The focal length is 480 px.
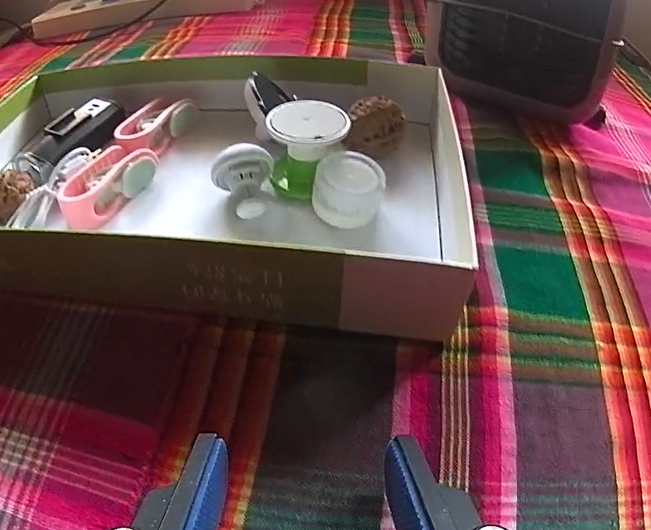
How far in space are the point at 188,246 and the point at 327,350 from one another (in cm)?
5.5

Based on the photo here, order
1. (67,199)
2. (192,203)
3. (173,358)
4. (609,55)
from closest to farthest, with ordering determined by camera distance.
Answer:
1. (173,358)
2. (67,199)
3. (192,203)
4. (609,55)

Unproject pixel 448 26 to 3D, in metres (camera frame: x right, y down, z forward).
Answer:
(0.074, -0.143, 0.254)

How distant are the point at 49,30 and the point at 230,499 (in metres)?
0.536

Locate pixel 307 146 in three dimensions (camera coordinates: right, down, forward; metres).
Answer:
(-0.007, -0.046, 0.181)

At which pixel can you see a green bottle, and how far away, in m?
(306,148), 0.185 m

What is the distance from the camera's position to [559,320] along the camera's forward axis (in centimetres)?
16.3

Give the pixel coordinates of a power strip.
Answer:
(208, 0)

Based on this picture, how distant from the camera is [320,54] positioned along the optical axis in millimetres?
325

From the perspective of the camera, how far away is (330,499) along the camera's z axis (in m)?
0.118

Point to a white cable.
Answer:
(50, 191)

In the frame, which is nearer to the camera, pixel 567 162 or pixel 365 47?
pixel 567 162

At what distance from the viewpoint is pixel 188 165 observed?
22.2 centimetres

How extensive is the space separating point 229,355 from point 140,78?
18.5cm

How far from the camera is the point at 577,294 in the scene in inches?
6.81

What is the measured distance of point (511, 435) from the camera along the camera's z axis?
132 millimetres

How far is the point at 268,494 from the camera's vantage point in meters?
0.119

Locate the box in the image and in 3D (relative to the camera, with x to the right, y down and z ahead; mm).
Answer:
(181,273), at (-44, 2, 143)

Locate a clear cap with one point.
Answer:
(348, 191)

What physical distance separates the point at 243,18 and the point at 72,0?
29.8cm

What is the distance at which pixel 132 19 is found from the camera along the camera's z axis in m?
0.423

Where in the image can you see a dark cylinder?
(73,129)

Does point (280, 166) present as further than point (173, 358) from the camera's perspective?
Yes
